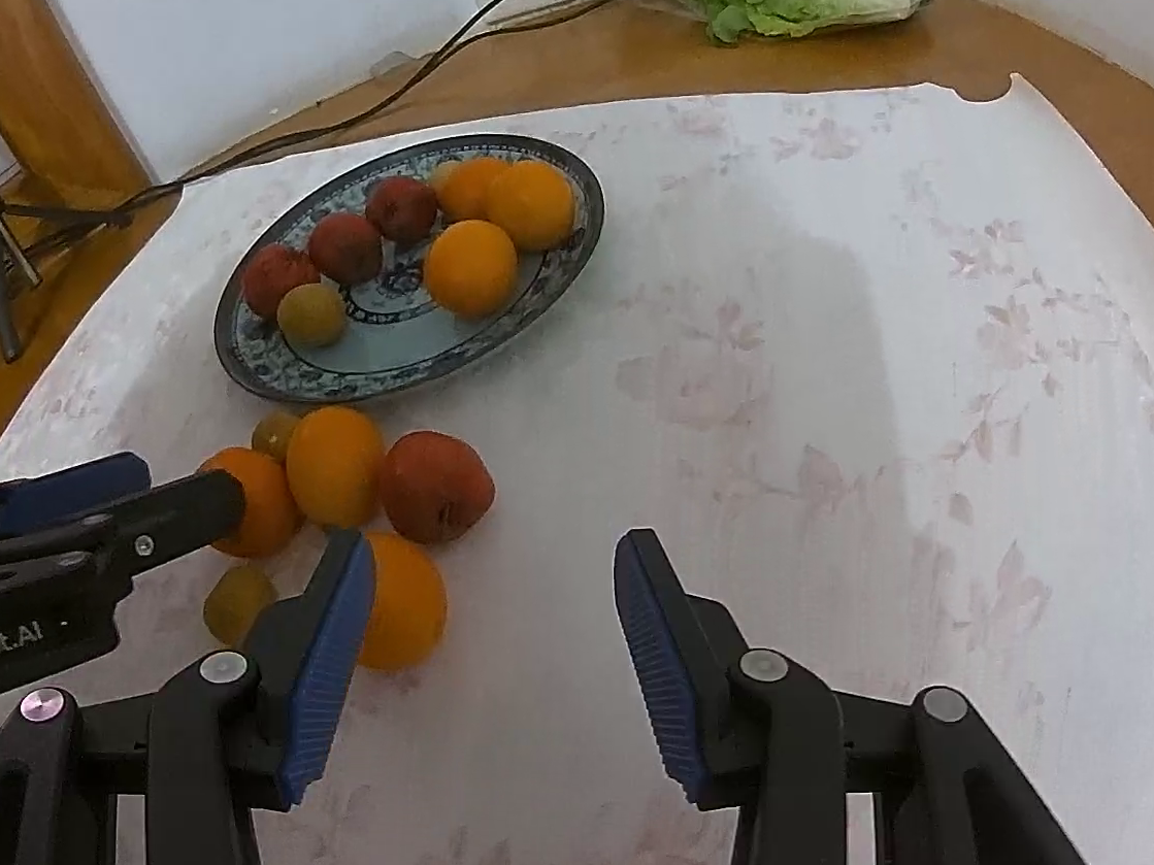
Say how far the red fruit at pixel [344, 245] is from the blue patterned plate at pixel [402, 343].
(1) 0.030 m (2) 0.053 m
(2)
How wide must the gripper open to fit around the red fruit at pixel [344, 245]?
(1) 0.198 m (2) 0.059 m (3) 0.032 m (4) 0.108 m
(3)
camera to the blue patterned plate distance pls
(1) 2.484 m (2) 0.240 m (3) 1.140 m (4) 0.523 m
(2)
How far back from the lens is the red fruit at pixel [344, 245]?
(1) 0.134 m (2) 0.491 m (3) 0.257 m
(3)
